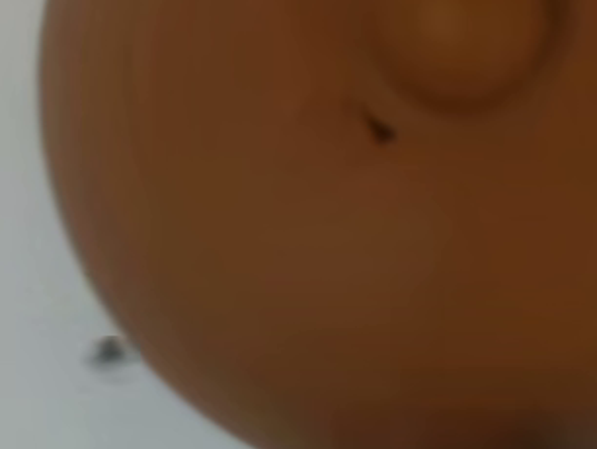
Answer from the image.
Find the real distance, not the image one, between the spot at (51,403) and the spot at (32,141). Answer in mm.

66 millimeters or so.

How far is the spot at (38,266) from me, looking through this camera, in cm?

29.6 centimeters, roughly.

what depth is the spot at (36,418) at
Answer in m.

It's 0.292 meters away.

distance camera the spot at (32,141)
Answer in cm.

30.8 centimeters, roughly.

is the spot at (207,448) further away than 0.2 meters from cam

Yes

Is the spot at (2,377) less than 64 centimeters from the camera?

Yes

